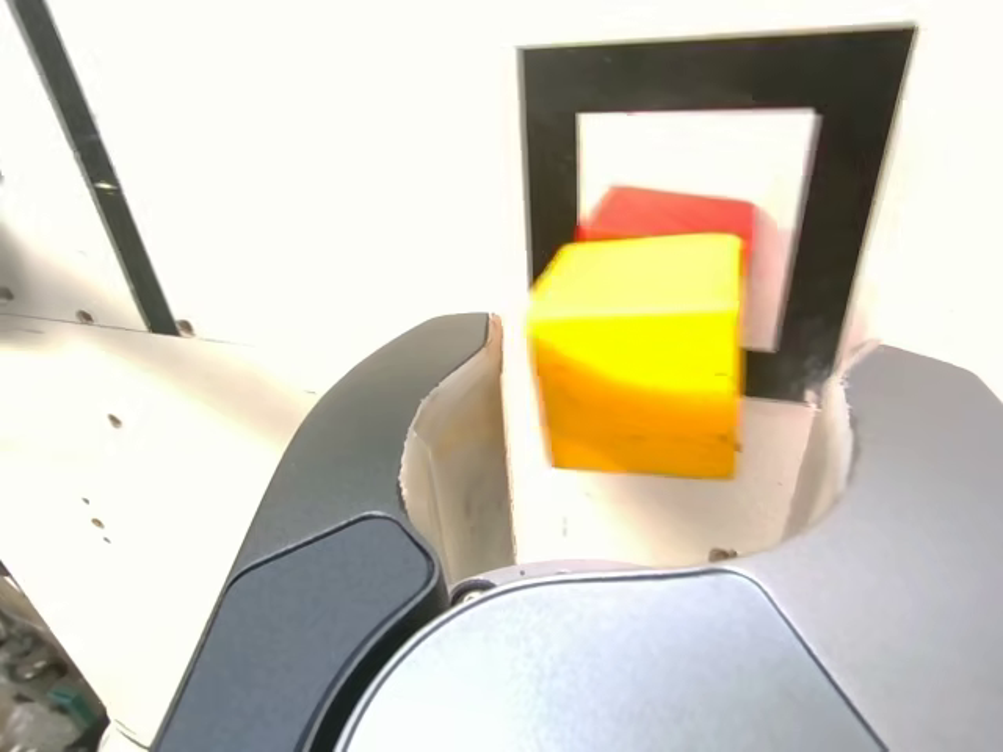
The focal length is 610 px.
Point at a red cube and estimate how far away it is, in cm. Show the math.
Pixel: (673, 216)
Edge pixels: (596, 207), (755, 239)
Size in pixels = sqrt((755 - 596)**2 + (239 - 207)**2) = 162 px
True size ~ 4.5 cm
Distance from the camera = focal length * true size / size in pixels = 610 * 4.5 / 162 = 16.9 cm
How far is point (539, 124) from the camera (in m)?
0.179
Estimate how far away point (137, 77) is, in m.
0.217
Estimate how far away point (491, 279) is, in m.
0.211
